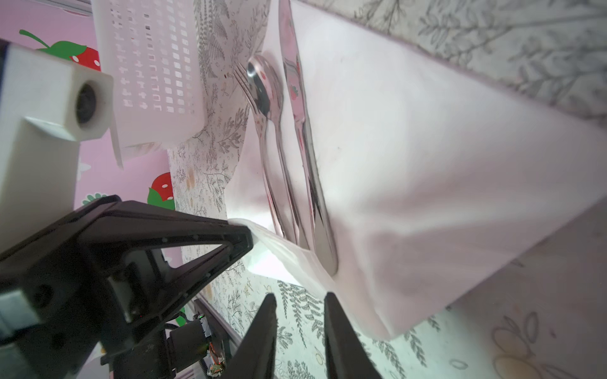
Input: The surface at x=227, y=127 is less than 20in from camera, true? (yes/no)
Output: yes
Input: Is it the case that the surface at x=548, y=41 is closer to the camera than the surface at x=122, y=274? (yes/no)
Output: yes
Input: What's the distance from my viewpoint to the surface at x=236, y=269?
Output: ~11.0in
